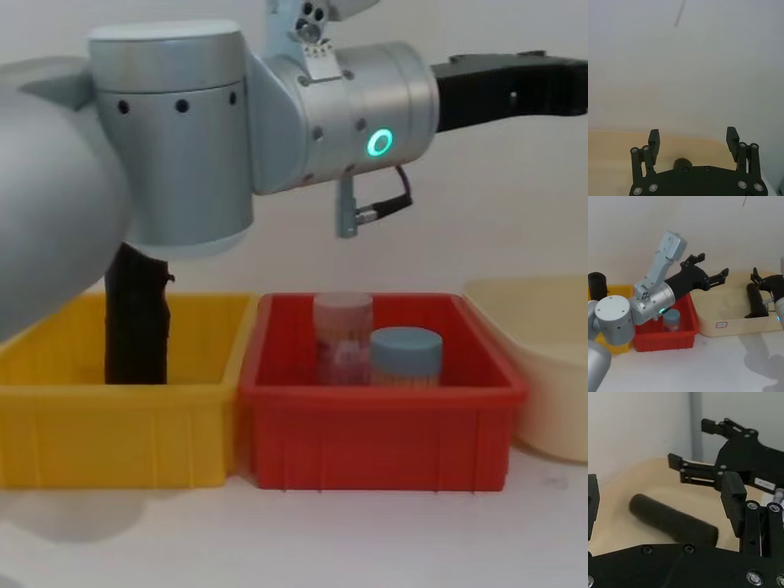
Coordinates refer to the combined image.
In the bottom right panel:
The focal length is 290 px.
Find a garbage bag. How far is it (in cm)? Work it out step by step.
Pixel: (674, 520)
Opposite edges: (667, 535), (678, 510)
Apparent size = sqrt((678 - 667)^2 + (535 - 510)^2) = 27 px
Physical size ≈ 4.6 cm
Depth = focal length * physical size / apparent size = 290 * 4.6 / 27 = 49.4 cm
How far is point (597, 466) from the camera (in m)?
0.514
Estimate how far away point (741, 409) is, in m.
0.685
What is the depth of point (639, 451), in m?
0.608
